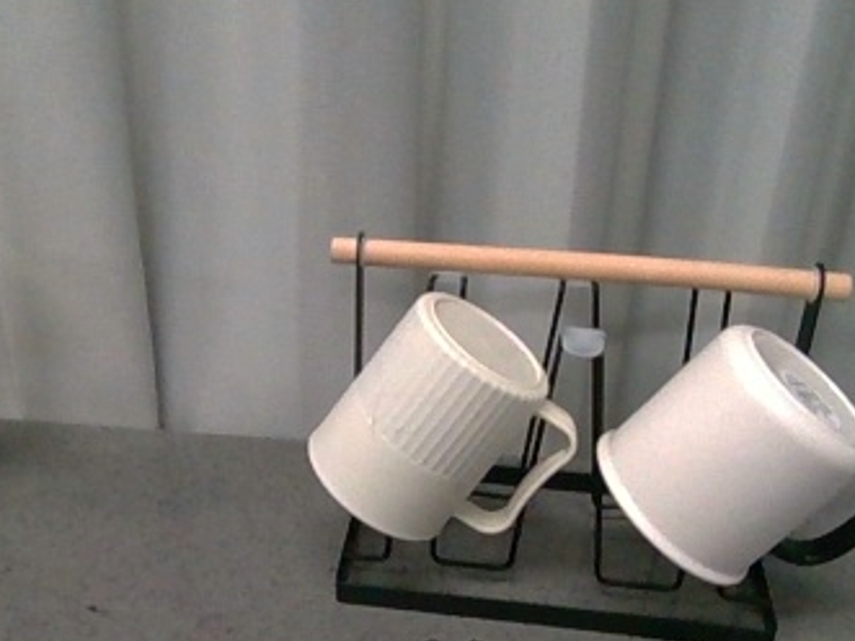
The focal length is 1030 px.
1. Before I do anything, I need to know how wide the smooth mug at <745, 451> is.
(1) 4.3 inches
(2) 8.4 inches
(3) 2.2 inches
(4) 16.6 inches
1
2. Depth estimate for the smooth mug at <745, 451>, please.
(1) 17.2 inches
(2) 10.6 inches
1
